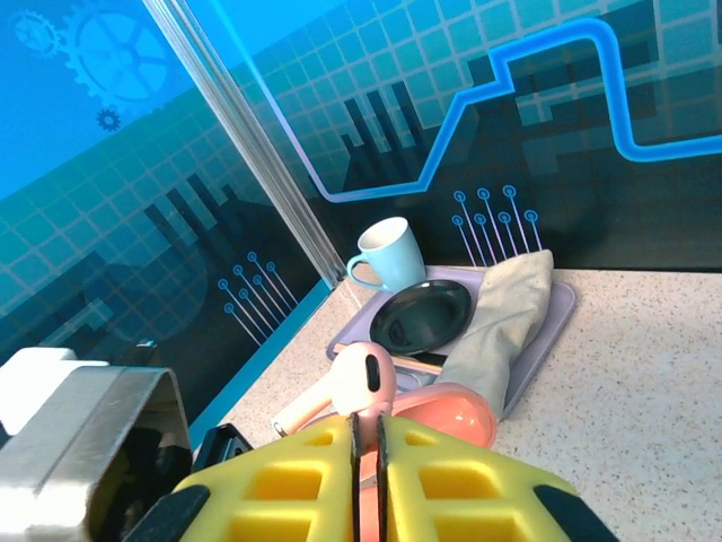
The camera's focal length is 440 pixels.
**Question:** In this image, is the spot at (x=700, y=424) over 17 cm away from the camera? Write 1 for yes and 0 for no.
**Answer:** 1

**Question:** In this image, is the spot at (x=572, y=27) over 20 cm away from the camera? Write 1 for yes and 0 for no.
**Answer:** 1

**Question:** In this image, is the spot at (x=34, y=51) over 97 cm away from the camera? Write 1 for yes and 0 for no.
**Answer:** 0

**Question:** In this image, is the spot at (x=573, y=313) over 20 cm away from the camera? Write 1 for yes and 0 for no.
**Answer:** 1

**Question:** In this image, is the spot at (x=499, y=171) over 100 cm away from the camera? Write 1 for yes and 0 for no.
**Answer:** 0

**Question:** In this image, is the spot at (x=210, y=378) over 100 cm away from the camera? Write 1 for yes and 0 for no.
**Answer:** 0

